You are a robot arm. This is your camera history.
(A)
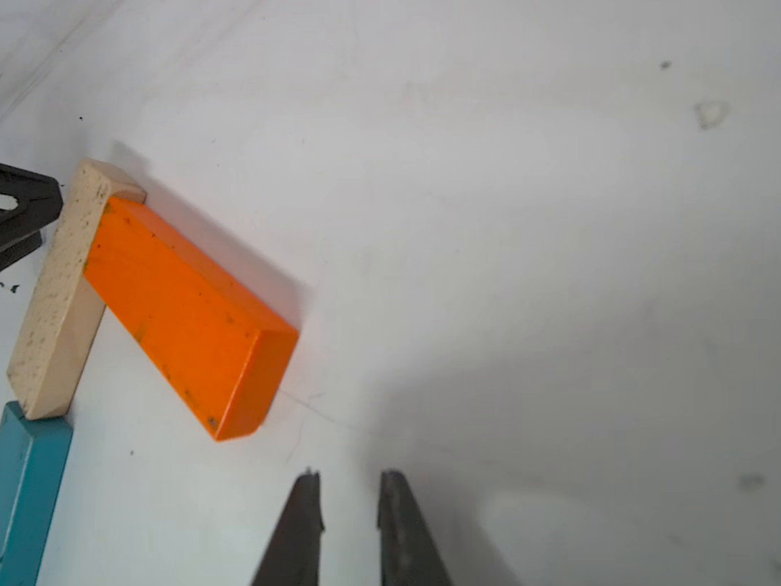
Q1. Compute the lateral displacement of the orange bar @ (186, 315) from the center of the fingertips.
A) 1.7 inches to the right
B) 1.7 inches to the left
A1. B

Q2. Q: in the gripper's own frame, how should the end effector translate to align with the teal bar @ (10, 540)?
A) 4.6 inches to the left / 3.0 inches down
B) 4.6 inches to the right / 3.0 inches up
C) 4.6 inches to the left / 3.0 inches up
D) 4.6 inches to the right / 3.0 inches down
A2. A

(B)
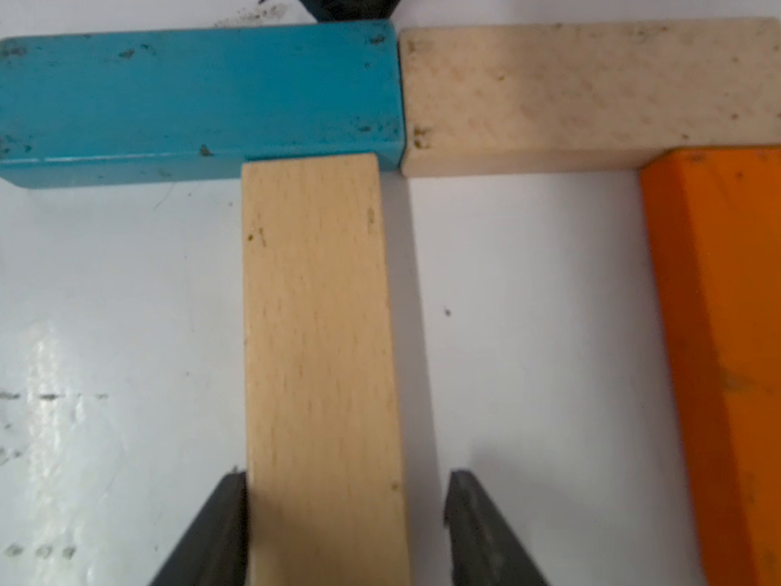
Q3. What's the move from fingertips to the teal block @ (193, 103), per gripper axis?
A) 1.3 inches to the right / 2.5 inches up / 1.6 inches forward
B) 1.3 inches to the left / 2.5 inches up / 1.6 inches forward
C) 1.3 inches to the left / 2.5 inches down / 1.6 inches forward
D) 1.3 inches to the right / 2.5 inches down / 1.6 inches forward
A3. B

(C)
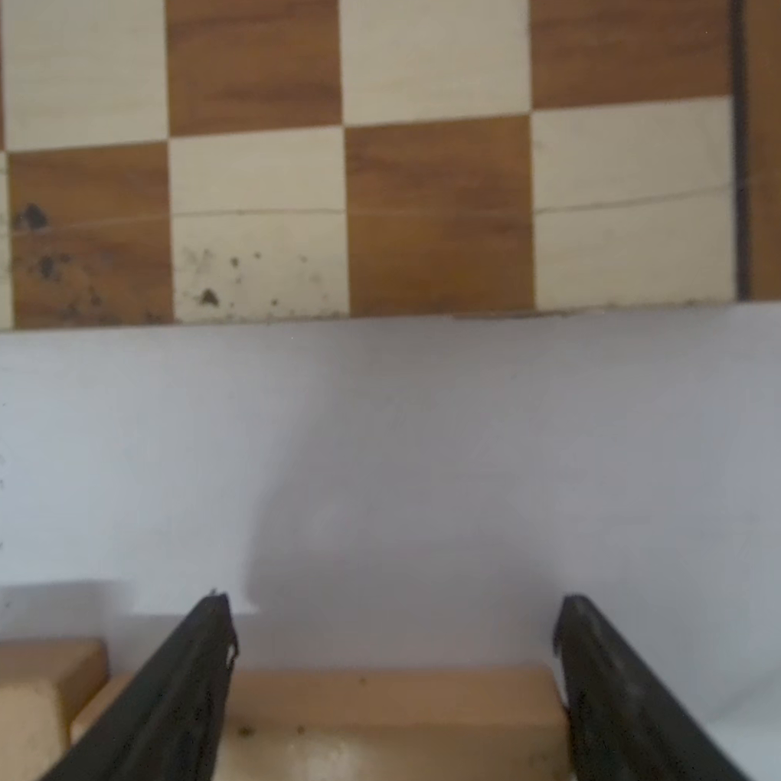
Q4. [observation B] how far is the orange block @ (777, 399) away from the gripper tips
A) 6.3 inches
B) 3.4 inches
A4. B

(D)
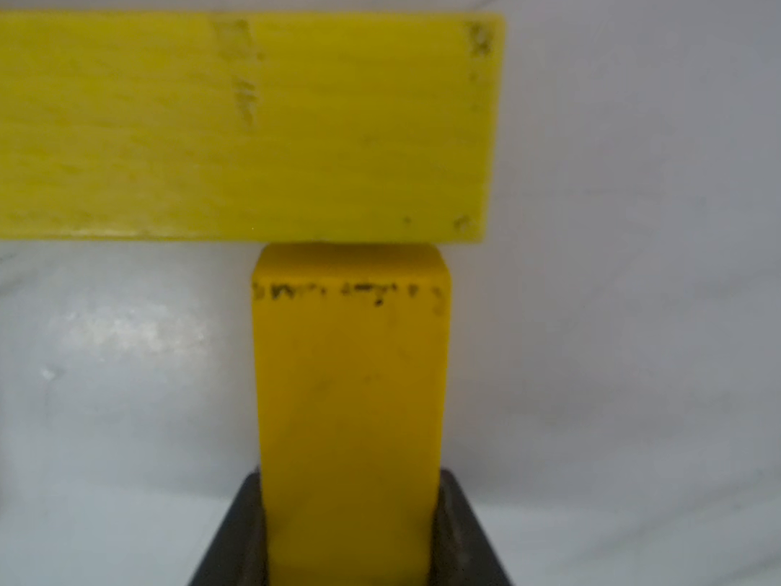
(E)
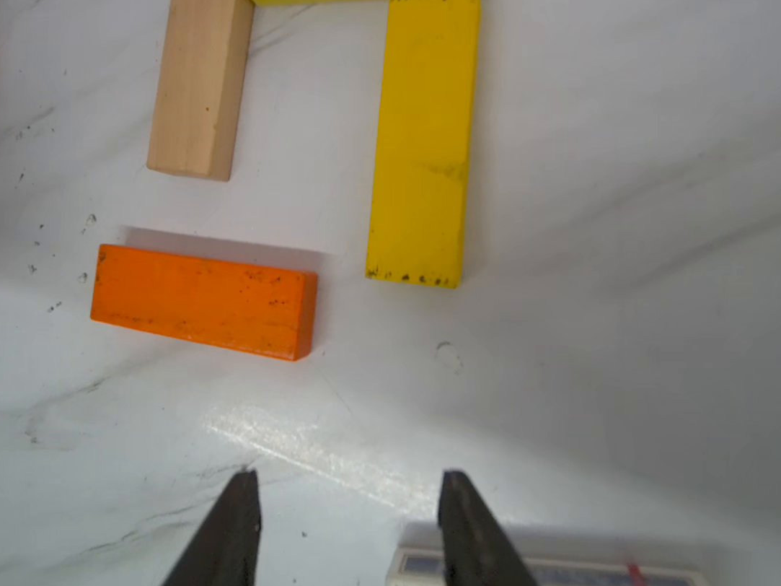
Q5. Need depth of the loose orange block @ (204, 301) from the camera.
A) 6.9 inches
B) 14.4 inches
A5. A

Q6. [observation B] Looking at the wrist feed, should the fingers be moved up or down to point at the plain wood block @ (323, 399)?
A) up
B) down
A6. A

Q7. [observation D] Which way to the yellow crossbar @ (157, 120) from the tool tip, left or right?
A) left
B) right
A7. A

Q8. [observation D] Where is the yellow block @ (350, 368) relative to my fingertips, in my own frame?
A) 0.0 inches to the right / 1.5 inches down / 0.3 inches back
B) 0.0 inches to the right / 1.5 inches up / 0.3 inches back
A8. B

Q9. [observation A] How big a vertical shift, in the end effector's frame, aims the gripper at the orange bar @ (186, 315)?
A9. 0.5 inches up

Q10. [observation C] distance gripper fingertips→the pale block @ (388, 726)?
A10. 0.5 inches

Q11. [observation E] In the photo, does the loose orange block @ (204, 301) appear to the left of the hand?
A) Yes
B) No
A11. A

